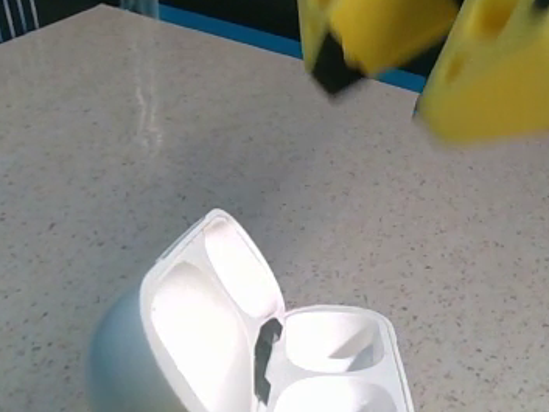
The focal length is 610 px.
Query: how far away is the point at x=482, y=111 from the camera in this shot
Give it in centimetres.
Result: 13.7cm
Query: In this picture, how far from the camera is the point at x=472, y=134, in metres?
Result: 0.143m
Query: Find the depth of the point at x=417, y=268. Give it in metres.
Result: 0.449m
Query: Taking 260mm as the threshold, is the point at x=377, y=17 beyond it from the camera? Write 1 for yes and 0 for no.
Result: 0
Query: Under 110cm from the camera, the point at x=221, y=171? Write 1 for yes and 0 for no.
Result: 1
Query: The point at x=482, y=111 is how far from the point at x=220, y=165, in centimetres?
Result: 42.1cm
